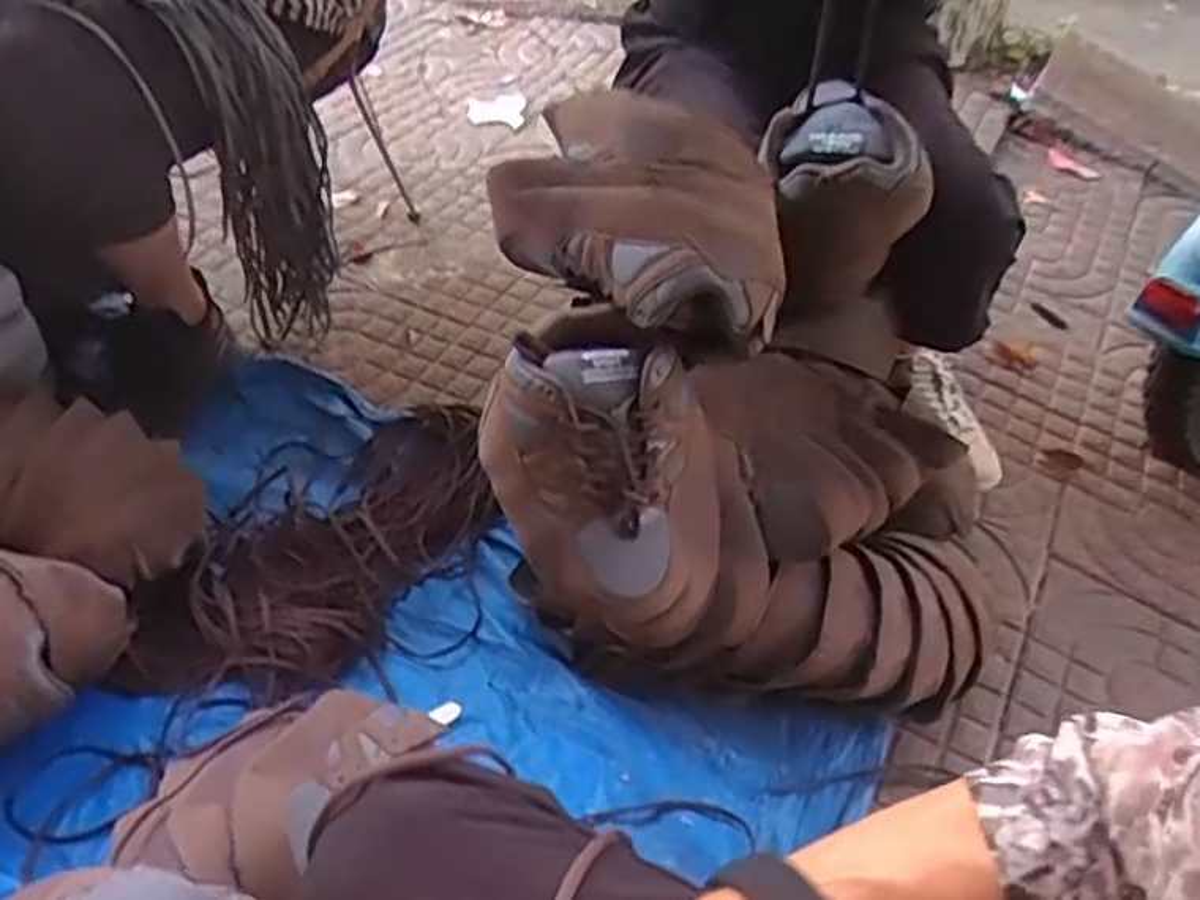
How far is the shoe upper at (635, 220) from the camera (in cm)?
67.1
